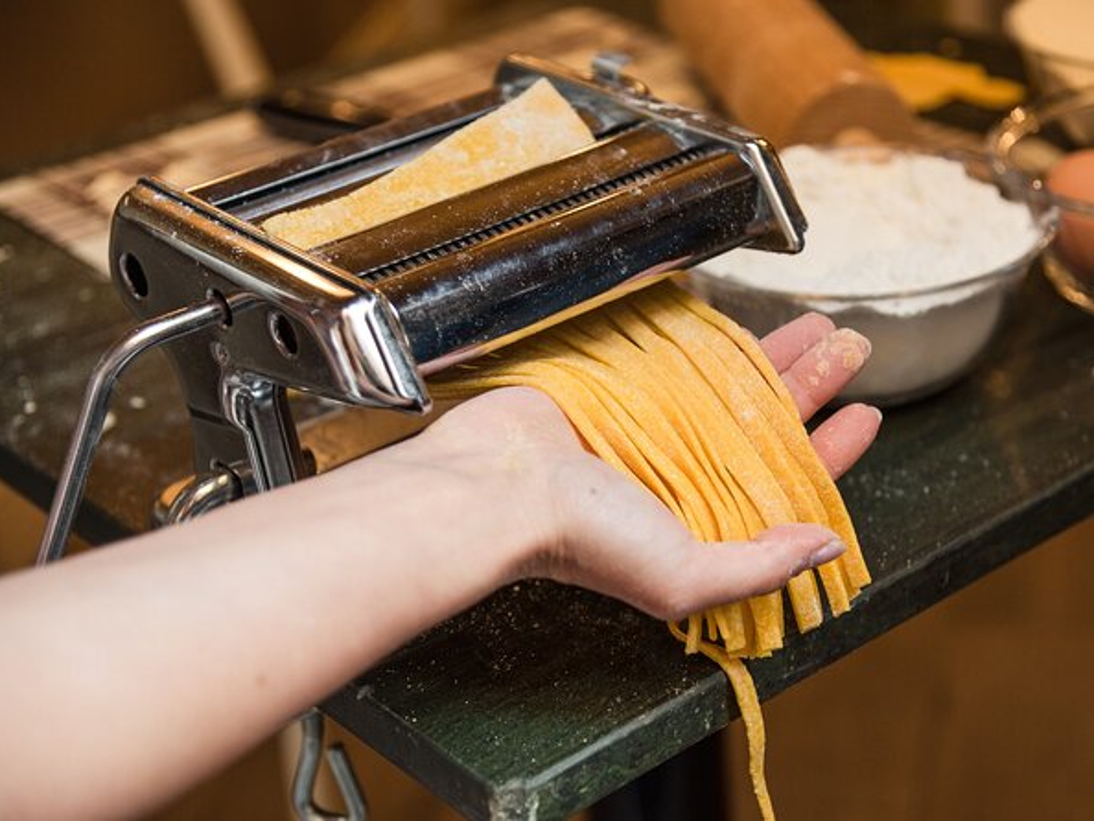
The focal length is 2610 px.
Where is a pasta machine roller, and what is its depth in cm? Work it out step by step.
Pixel: (409, 265)
Edge pixels: (89, 393), (763, 144)
Span in pixels = sqrt((763 - 89)**2 + (393 - 144)**2) = 719 px
Physical span ~ 22.2 cm
Distance = focal length * physical span / span in pixels = 2610 * 22.2 / 719 = 80.6 cm
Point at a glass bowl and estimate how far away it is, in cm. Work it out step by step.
Pixel: (892, 317)
Edge pixels: (704, 299), (1010, 299)
Span in pixels = 1010 - 704 = 306 px
Physical span ~ 10.8 cm
Distance = focal length * physical span / span in pixels = 2610 * 10.8 / 306 = 92.1 cm
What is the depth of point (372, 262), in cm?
79.0
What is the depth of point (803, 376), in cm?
84.7
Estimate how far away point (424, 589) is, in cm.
73.5
